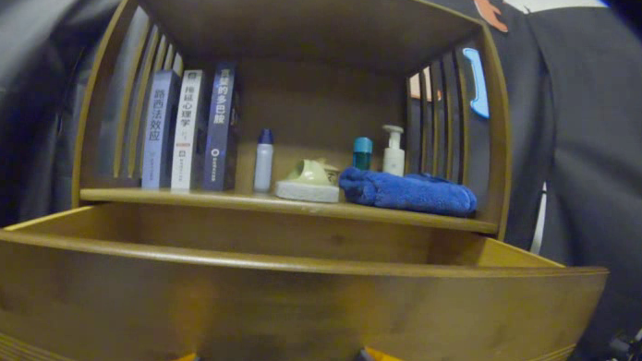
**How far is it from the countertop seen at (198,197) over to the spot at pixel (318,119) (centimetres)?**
44.1 cm.

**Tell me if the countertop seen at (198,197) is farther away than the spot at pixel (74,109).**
No.

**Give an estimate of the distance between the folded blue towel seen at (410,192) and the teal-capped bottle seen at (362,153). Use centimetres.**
22.3 cm.

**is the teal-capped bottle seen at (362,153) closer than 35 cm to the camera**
No.

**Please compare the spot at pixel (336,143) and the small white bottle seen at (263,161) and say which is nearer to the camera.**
The small white bottle seen at (263,161).

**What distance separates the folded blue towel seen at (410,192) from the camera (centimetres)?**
38.9 cm.

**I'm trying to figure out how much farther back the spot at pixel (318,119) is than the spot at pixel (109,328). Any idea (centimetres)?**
57.7 cm.

